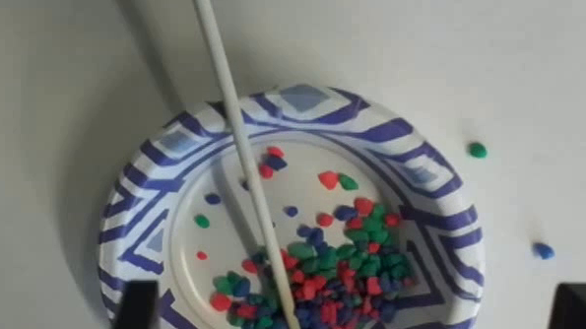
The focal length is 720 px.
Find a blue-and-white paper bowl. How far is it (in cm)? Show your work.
Location: (431, 178)
Endpoints: (102, 307), (480, 225)
Size in pixels = √((480 - 102)² + (307 - 225)²) = 387 px
True size ≈ 14.9 cm
Depth = focal length · true size / size in pixels = 720 · 14.9 / 387 = 27.7 cm
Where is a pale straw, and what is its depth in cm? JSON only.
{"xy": [232, 113], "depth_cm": 25.4}
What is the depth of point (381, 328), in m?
0.314
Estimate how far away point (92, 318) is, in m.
0.338
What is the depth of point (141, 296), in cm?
15.0
